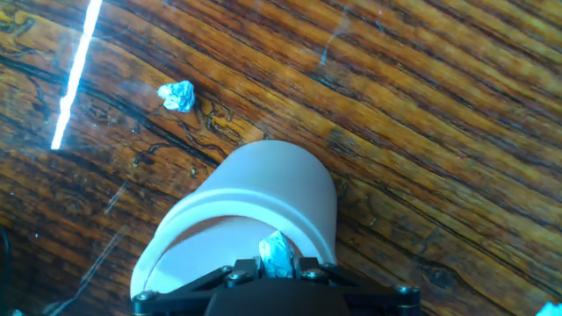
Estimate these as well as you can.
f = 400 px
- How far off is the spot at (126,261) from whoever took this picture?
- 18.3 inches
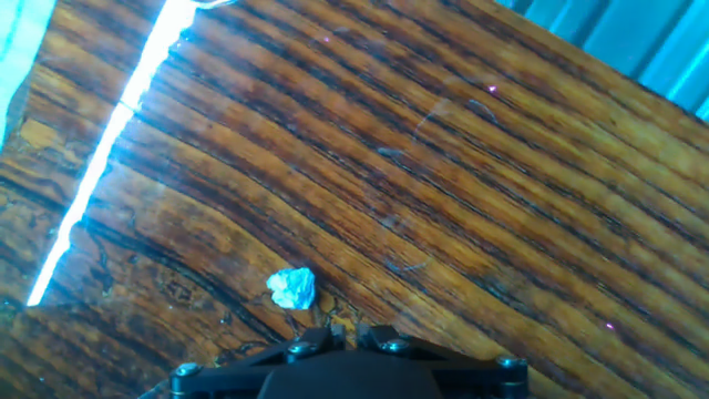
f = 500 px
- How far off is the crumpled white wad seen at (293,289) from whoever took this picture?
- 13.4 inches
